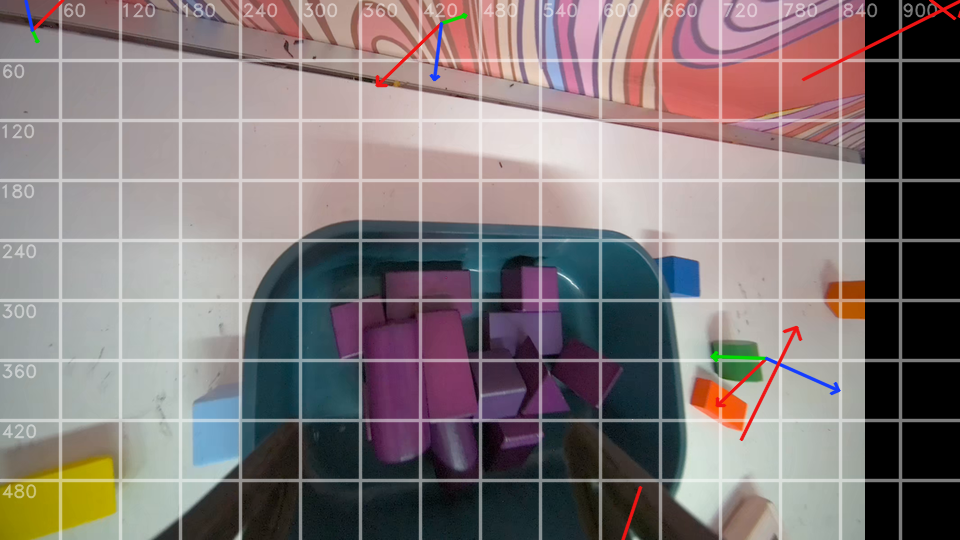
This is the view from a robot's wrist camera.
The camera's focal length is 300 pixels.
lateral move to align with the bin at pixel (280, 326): left: 80 millimeters
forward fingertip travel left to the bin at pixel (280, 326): 66 millimeters
